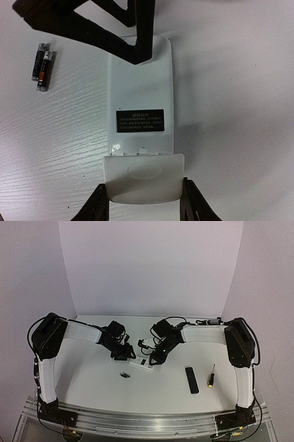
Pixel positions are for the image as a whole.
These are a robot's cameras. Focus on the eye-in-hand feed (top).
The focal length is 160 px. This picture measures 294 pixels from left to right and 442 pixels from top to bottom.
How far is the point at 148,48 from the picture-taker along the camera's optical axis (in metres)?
0.102

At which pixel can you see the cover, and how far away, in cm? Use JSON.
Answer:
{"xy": [143, 179], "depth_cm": 9.1}

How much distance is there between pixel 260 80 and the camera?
0.454 ft

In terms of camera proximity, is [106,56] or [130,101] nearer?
[130,101]

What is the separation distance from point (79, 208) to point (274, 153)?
0.752 ft

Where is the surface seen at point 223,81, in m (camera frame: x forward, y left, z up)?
(0.140, -0.079, 0.029)

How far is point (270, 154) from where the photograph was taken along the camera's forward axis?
5.33 inches

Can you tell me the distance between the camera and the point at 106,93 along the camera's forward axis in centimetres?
14.2

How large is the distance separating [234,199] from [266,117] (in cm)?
9.7

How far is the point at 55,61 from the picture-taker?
145mm

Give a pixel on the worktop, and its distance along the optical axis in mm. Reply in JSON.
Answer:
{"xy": [239, 92], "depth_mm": 139}

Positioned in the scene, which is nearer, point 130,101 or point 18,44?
point 130,101

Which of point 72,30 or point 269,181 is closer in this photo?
point 72,30

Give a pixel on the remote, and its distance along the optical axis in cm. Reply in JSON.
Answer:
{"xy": [140, 87], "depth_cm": 12.3}

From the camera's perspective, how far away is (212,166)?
0.451ft

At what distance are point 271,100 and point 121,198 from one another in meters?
0.179

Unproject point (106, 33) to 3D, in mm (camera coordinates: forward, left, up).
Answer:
(85, 22, 46)

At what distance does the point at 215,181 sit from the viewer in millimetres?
137

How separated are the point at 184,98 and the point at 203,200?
3.64 inches

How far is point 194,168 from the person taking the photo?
138mm
